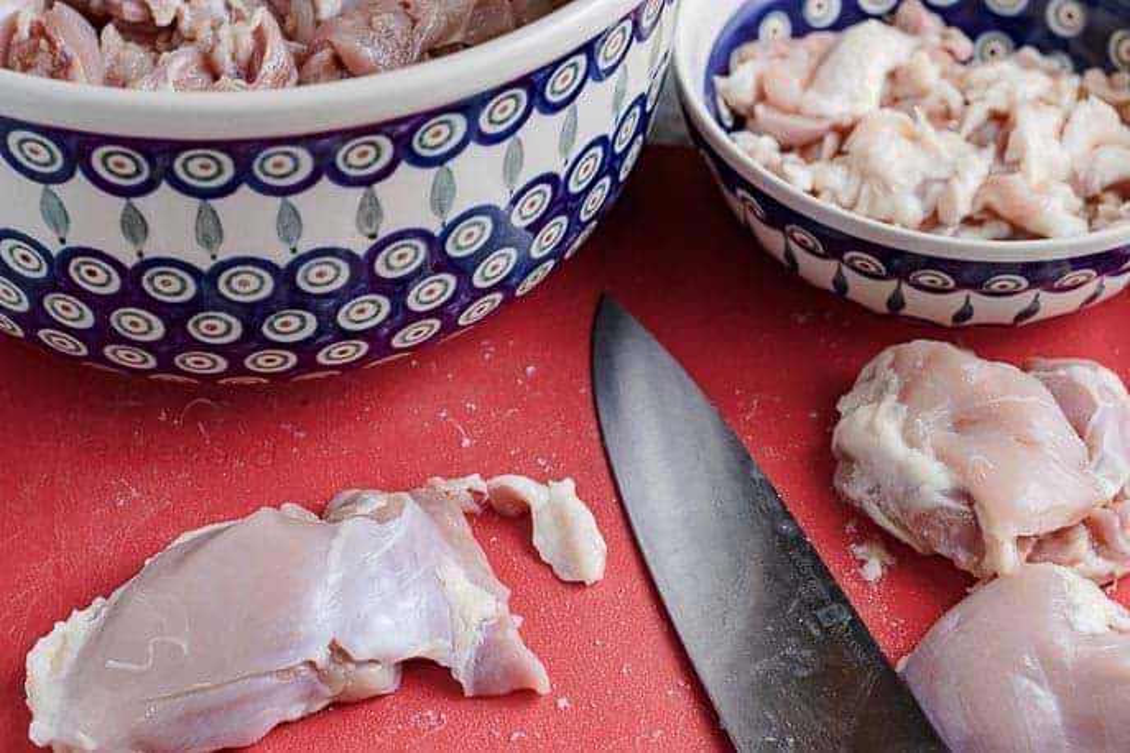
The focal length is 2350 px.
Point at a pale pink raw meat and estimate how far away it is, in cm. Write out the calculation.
Pixel: (961, 456)
Opposite edges: (839, 403), (1089, 512)
Span in pixels = sqrt((1089 - 839)**2 + (512 - 403)**2) = 273 px
Actual span ~ 8.5 cm
Distance from the camera = focal length * actual span / span in pixels = 2350 * 8.5 / 273 = 73.2 cm
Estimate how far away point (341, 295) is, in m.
0.684
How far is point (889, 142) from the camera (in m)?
0.790
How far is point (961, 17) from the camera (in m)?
0.862
